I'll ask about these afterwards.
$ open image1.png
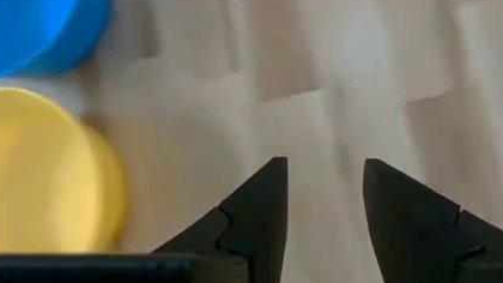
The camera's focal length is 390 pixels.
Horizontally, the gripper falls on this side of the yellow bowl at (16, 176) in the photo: right
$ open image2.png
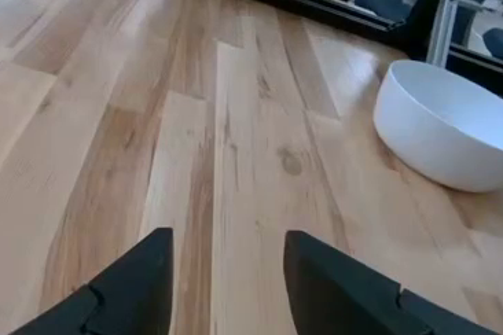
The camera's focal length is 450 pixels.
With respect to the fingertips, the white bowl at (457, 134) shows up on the right side of the frame.
